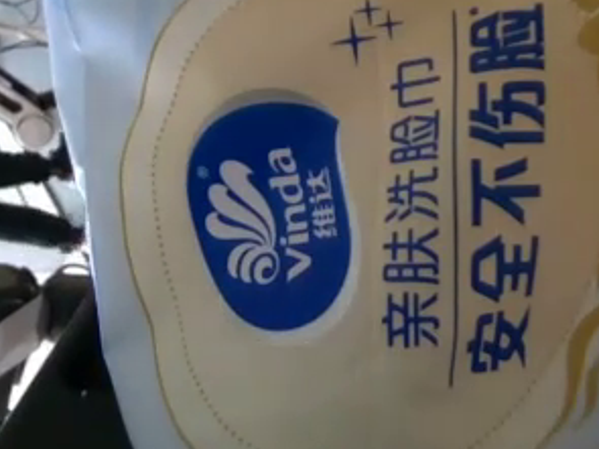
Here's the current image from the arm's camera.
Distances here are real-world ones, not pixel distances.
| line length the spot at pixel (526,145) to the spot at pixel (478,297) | 0.016m |
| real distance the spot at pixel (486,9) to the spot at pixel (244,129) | 0.026m |
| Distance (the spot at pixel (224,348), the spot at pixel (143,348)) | 0.010m |
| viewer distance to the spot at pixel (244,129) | 0.067m |
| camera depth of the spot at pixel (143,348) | 0.073m |
